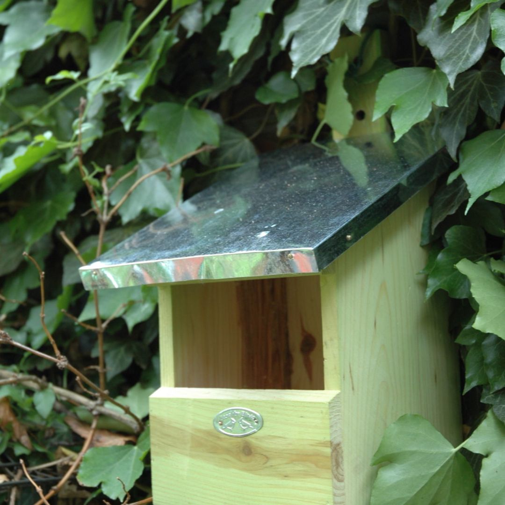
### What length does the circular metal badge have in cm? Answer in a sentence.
End to end, the circular metal badge spans about 3.1 cm.

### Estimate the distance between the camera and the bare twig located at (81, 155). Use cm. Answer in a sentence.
The bare twig located at (81, 155) sits 88.3 cm from the camera.

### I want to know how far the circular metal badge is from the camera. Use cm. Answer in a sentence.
The distance between the lens and the circular metal badge is 66.2 cm.

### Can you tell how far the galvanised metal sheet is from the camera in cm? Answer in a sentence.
The galvanised metal sheet has a depth from the camera of 68.6 cm.

